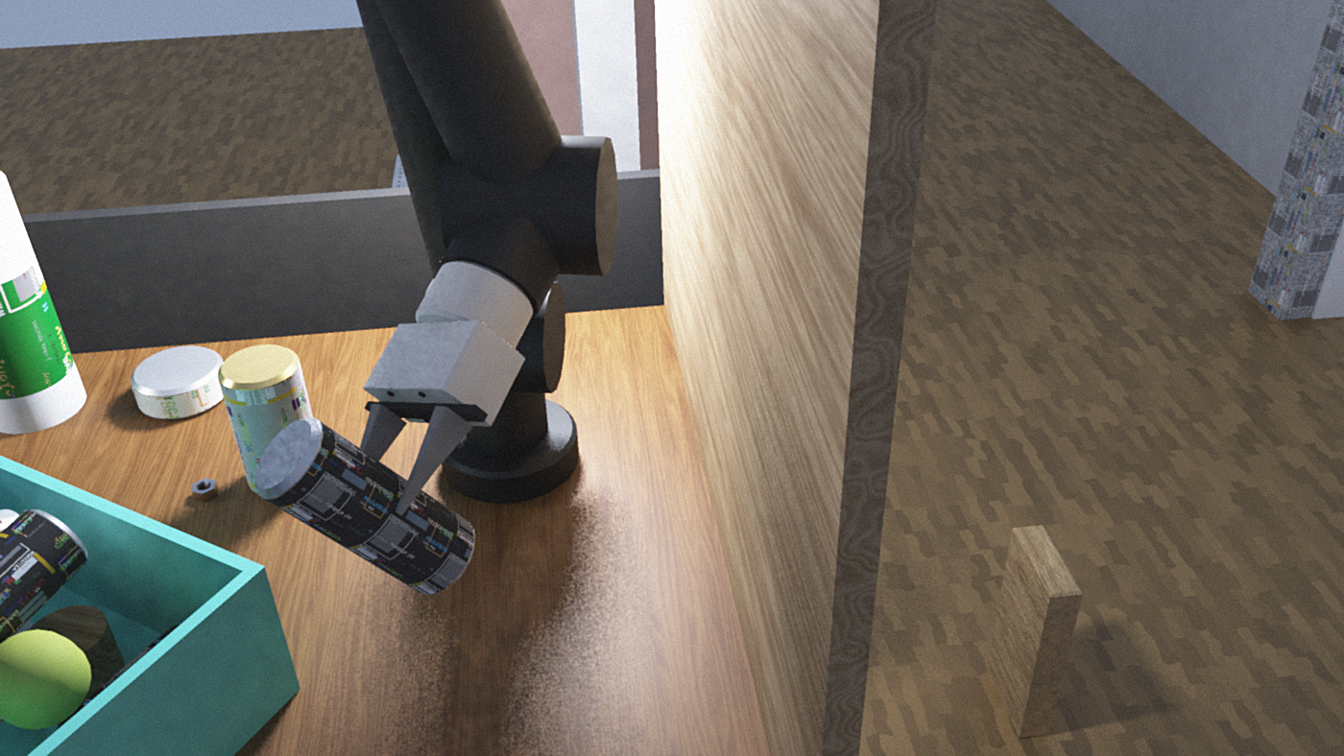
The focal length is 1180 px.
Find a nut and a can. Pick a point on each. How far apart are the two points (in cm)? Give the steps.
Nut: pixel (204, 490), depth ≈ 102.7 cm
Can: pixel (363, 507), depth ≈ 67.7 cm
Difference across the image ≈ 23.0 cm
Depth difference = 102.7 - 67.7 = 35.0 cm
Distance = √(difference across the image² + depth difference²) = √(23.0² + 35.0²) = 41.9 cm
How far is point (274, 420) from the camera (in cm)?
98.4
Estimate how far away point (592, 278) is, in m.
1.37
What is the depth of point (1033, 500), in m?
2.44
